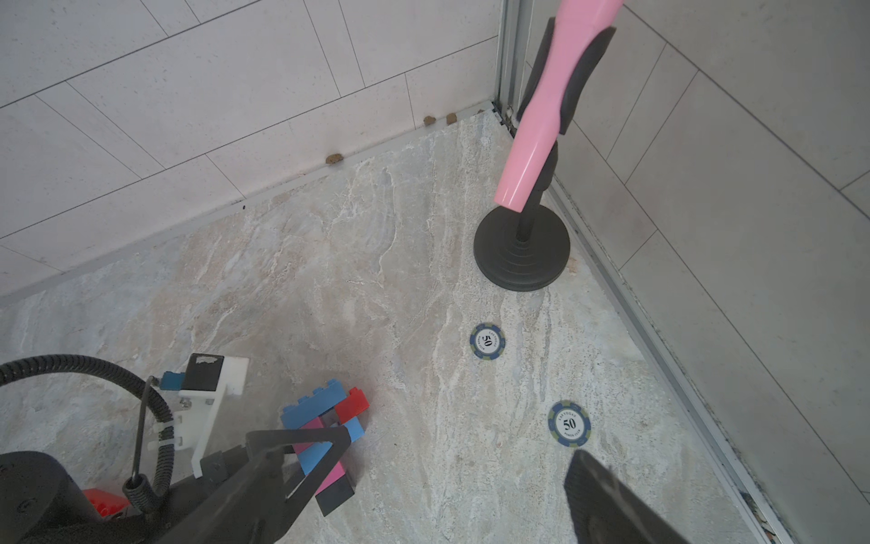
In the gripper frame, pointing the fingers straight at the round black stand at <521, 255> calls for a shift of 11.6 centimetres right and 4.3 centimetres down.
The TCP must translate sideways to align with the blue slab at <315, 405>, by 10.9 centimetres left.
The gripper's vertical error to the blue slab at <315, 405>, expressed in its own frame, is 14.9 centimetres down.
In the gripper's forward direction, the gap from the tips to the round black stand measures 27.9 centimetres.
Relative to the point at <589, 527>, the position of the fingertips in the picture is higher.
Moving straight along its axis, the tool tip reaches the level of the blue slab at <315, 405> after 16.4 centimetres.
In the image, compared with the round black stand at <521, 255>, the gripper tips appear lower.
